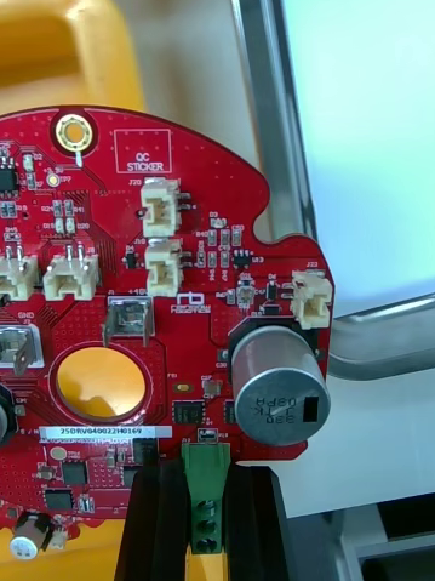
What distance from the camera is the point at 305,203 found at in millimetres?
214

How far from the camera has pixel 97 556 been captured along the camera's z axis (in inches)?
11.56

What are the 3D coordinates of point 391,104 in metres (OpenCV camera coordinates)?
(0.078, -0.082, 0.207)

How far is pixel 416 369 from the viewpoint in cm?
22.8

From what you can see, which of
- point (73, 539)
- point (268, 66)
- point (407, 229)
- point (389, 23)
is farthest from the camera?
point (73, 539)

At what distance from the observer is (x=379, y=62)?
200mm

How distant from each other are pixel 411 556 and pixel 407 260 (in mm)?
452

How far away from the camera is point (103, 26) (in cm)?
13.1

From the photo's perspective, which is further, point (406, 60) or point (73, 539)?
point (73, 539)

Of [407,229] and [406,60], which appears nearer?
[406,60]

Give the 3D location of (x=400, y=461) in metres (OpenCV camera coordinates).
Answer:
(0.109, 0.101, 0.291)

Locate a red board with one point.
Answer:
(136, 280)

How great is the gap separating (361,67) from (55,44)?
12.7cm

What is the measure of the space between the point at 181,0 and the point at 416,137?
12.0cm

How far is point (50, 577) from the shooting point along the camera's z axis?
11.33 inches

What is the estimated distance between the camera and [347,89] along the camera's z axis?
20.3 centimetres

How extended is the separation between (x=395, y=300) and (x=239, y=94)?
12.9 cm

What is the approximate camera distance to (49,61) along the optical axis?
0.601 feet
